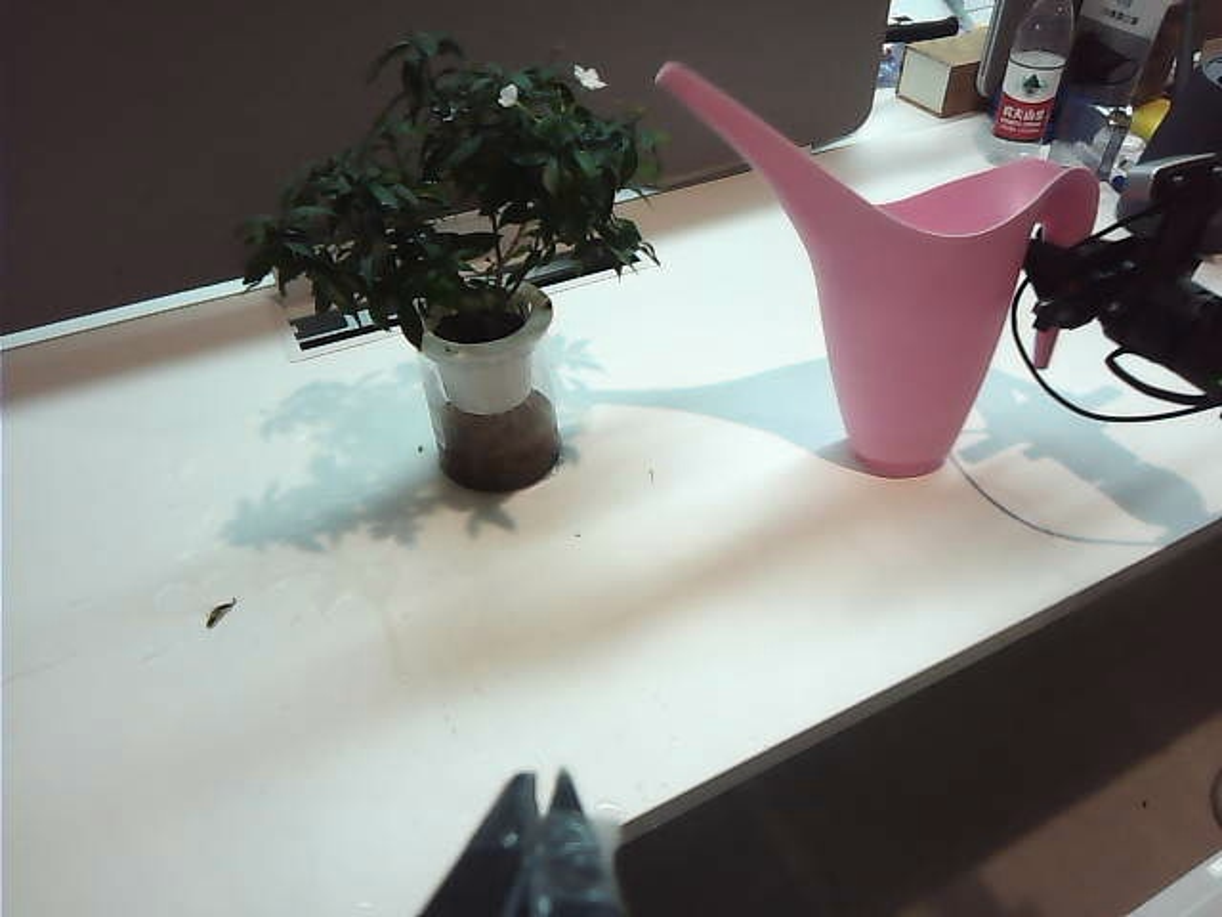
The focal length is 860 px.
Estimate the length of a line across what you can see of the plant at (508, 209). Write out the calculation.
Physical size ≈ 22.6 cm
Opposite edges: (313, 165), (641, 239)
Size in pixels = sqrt((641 - 313)^2 + (239 - 165)^2) = 336 px
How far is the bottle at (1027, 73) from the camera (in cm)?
103.8
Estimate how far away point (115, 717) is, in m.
0.551
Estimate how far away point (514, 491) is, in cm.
69.9
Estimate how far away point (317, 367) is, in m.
0.831
